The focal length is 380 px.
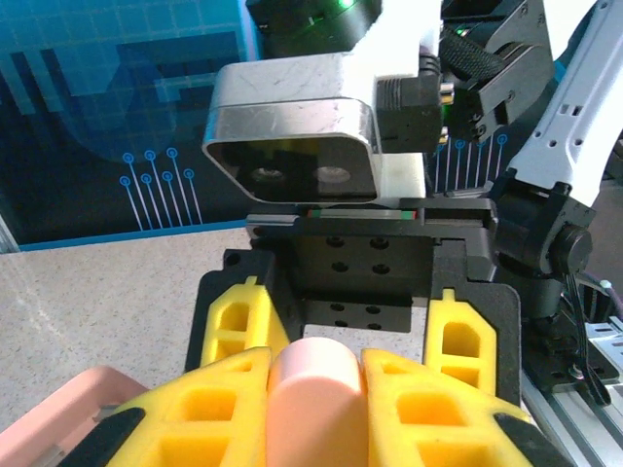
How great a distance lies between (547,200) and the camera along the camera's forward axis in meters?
0.313

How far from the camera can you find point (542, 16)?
201 mm

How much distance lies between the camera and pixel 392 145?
0.325 ft

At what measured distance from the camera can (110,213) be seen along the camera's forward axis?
671 mm

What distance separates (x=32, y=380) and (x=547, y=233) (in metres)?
0.518

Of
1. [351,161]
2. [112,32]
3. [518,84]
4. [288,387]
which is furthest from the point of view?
[112,32]

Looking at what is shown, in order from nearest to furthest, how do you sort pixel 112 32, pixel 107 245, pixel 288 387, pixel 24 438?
pixel 288 387 < pixel 24 438 < pixel 112 32 < pixel 107 245

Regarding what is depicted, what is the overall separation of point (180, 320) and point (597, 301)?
1.544 feet

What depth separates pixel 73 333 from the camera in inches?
17.74

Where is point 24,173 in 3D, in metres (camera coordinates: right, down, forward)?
(-0.479, -0.099, 0.626)

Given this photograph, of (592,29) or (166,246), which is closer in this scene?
(592,29)

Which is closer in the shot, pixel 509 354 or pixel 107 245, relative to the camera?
pixel 509 354

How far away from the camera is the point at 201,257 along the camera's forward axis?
22.60 inches

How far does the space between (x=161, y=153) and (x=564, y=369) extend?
60.6 cm

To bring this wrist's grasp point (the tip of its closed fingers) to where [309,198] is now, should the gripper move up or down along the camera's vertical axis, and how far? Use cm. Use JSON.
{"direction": "up", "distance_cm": 4.5}

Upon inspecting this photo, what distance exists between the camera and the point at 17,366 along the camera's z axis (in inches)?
16.23

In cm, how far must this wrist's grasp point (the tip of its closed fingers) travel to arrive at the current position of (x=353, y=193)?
4.9

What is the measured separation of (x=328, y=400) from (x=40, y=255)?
2.362 feet

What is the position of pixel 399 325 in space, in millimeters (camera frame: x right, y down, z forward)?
(39, 41, 167)

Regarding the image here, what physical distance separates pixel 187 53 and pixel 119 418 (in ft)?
1.925

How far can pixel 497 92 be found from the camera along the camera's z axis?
0.623 feet

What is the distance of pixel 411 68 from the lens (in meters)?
0.090

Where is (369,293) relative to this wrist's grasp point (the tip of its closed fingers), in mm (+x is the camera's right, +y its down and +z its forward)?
(23, -9, 66)

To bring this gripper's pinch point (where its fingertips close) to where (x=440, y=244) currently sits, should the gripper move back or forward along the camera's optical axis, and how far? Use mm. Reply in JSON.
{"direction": "forward", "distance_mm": 34}

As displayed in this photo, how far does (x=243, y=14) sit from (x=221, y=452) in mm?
584

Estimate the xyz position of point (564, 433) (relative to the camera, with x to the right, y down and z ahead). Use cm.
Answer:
(19.8, 15.7, 29.4)

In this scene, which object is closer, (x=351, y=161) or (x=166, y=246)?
(x=351, y=161)
